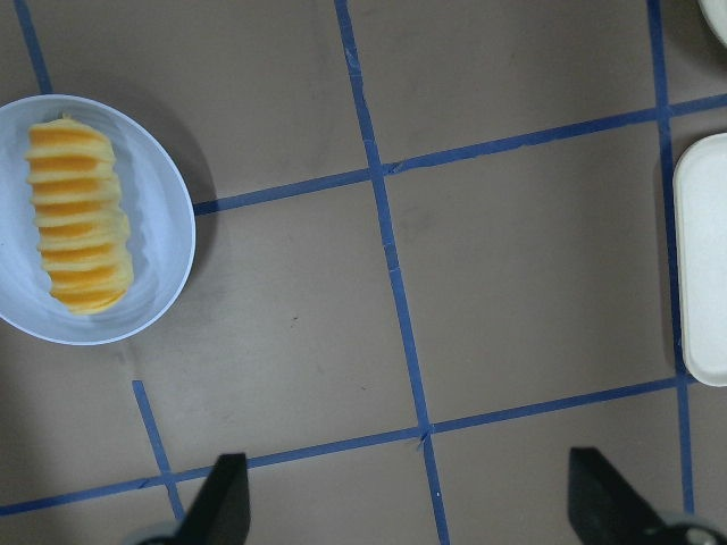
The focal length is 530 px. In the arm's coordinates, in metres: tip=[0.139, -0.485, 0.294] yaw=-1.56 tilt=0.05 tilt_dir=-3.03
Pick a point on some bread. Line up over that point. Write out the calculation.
Bread: at (82, 221)
Where the gripper would land: (378, 284)
Gap right in the image ≈ -0.224 m
Gap up in the image ≈ 0.062 m
Image right, in the arm's axes = (cos(yaw), sin(yaw)) = (cos(-1.56), sin(-1.56)) = (0.011, -1.000)
Image up, in the arm's axes = (-sin(yaw), cos(yaw)) = (1.000, 0.011)
Move = gap right * image right + gap up * image up = -0.224 * (0.011, -1.000) + 0.062 * (1.000, 0.011) = (0.060, 0.225) m
New position = tip + move = (0.139, -0.485) + (0.060, 0.225) = (0.199, -0.260) m
Length of the move = sqrt(0.060^2 + 0.225^2) = 0.233 m
Lined up before the move (within 0.02 m)? 0.233 >= 0.02, so no
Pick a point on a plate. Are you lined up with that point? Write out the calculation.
Plate: at (155, 198)
Where the gripper would land: (378, 284)
Gap right in the image ≈ -0.184 m
Gap up in the image ≈ 0.078 m
Image right, in the arm's axes = (cos(yaw), sin(yaw)) = (cos(-1.56), sin(-1.56)) = (0.011, -1.000)
Image up, in the arm's axes = (-sin(yaw), cos(yaw)) = (1.000, 0.011)
Move = gap right * image right + gap up * image up = -0.184 * (0.011, -1.000) + 0.078 * (1.000, 0.011) = (0.076, 0.185) m
New position = tip + move = (0.139, -0.485) + (0.076, 0.185) = (0.215, -0.300) m
Length of the move = sqrt(0.076^2 + 0.185^2) = 0.200 m
Lined up (within 0.02 m)? 0.200 >= 0.02, so no
